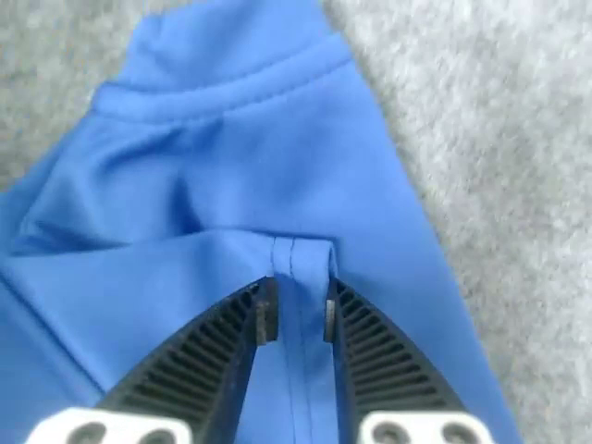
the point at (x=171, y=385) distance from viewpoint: 9 centimeters
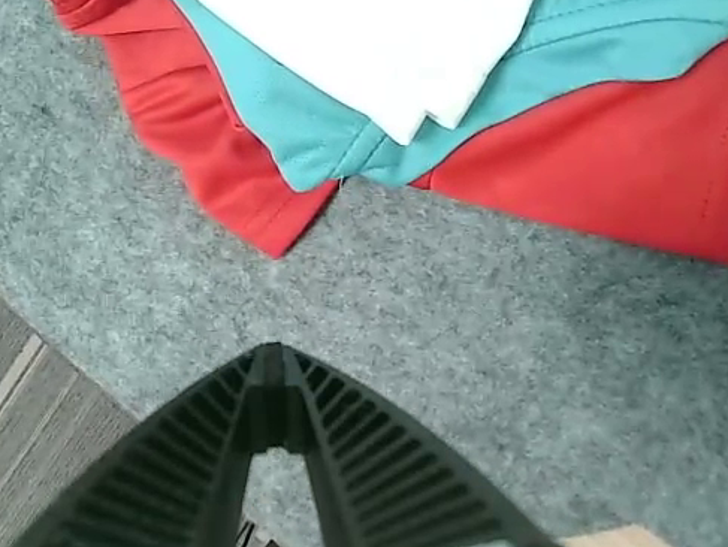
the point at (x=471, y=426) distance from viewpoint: 24 centimeters
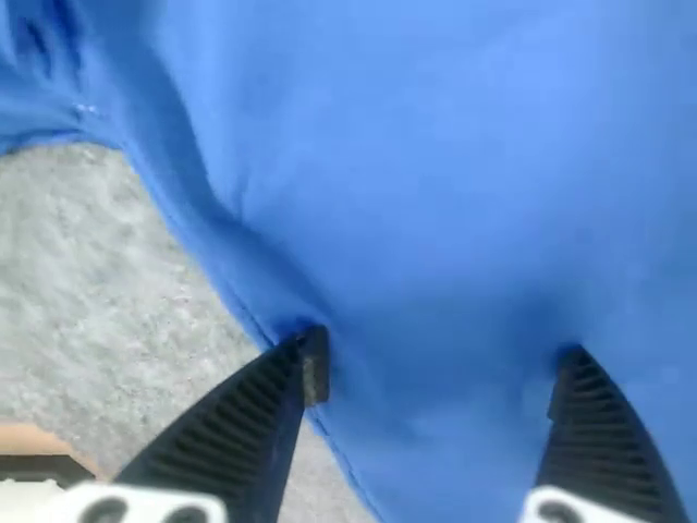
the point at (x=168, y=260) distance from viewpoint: 12 centimeters
